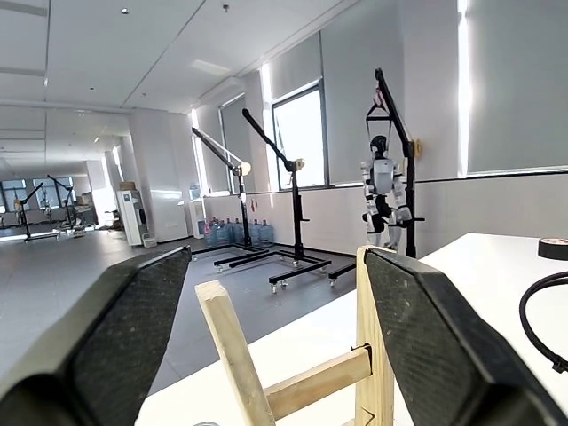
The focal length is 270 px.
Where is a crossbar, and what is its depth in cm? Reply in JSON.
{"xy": [310, 381], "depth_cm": 18.6}
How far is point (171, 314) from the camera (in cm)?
9.2
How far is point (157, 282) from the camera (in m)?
0.075
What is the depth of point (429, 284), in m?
0.066
